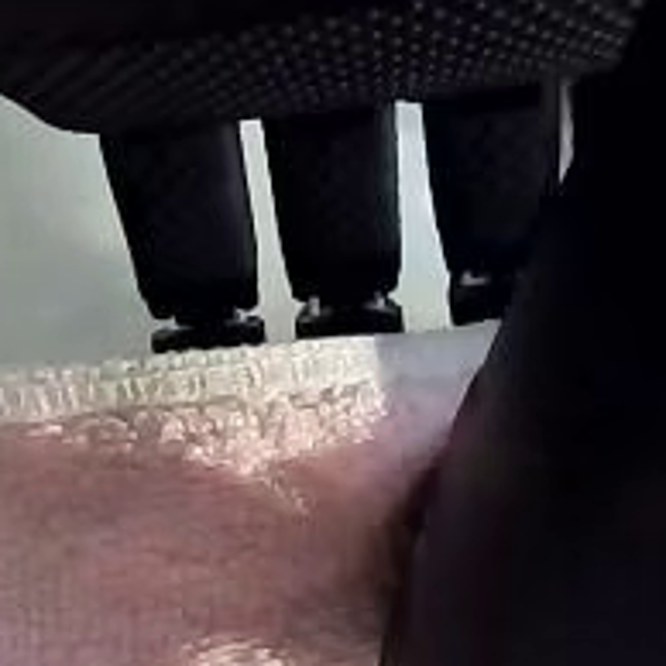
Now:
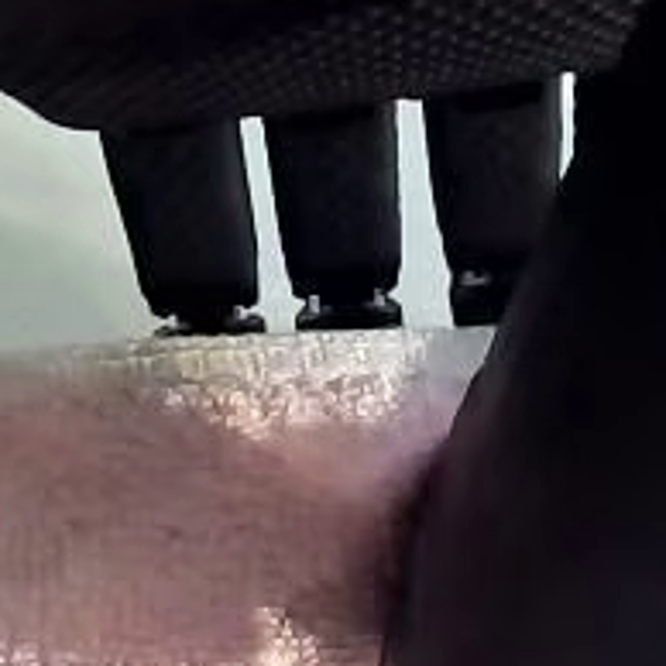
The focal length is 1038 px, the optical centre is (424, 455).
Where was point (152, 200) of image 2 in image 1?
on the gripper
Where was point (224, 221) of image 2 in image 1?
on the gripper
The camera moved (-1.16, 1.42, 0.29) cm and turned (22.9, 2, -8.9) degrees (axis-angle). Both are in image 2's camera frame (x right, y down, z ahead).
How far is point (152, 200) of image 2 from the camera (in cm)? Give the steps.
Match in image 1: it moves with the camera, so can't triangulate
Depth ≈ 10.3 cm
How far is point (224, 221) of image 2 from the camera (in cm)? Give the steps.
Match in image 1: it moves with the camera, so can't triangulate
Depth ≈ 10.4 cm
